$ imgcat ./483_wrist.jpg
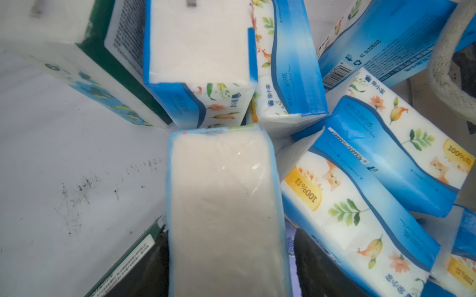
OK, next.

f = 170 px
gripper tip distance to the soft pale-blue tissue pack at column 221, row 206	3.3 cm
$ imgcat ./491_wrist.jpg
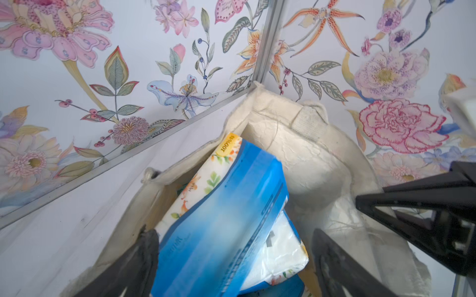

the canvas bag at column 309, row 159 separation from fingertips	15.1 cm
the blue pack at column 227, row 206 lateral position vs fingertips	left 0.8 cm
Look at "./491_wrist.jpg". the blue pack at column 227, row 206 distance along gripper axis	4.6 cm
